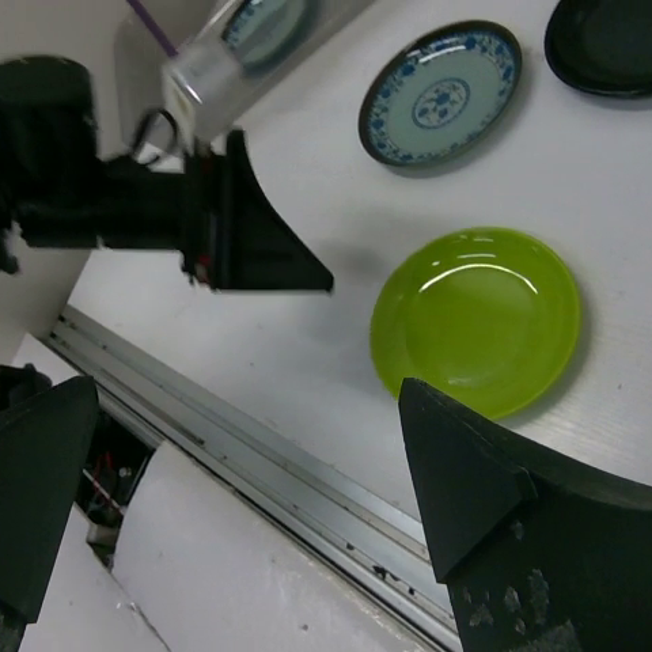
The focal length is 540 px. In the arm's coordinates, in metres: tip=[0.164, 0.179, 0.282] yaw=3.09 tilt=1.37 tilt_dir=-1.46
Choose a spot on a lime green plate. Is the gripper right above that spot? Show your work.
Lime green plate: at (476, 318)
Going straight down, the gripper lands at: (525, 495)
Gap right in the picture ≈ -0.011 m
Gap up in the picture ≈ 0.127 m
Picture right, in the arm's axes = (cos(yaw), sin(yaw)) = (cos(3.09), sin(3.09)) = (-0.999, 0.052)
Picture up, in the arm's axes = (-sin(yaw), cos(yaw)) = (-0.052, -0.999)
Move = gap right × picture right + gap up × picture up = -0.011 × (-0.999, 0.052) + 0.127 × (-0.052, -0.999) = (0.004, -0.127) m
New position = tip + move = (0.164, 0.179) + (0.004, -0.127) = (0.168, 0.052) m
Distance to move = √(0.004² + (-0.127)²) = 0.127 m
Lined up (within 0.02 m)? 0.127 ≥ 0.02, so no
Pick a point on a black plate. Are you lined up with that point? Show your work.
Black plate: at (617, 48)
Going straight down, the gripper lands at: (525, 495)
Gap right in the picture ≈ 0.127 m
Gap up in the picture ≈ 0.309 m
Picture right, in the arm's axes = (cos(yaw), sin(yaw)) = (cos(3.09), sin(3.09)) = (-0.999, 0.052)
Picture up, in the arm's axes = (-sin(yaw), cos(yaw)) = (-0.052, -0.999)
Move = gap right × picture right + gap up × picture up = 0.127 × (-0.999, 0.052) + 0.309 × (-0.052, -0.999) = (-0.143, -0.302) m
New position = tip + move = (0.164, 0.179) + (-0.143, -0.302) = (0.021, -0.123) m
Distance to move = √((-0.143)² + (-0.302)²) = 0.334 m
Lined up (within 0.02 m)? 0.334 ≥ 0.02, so no
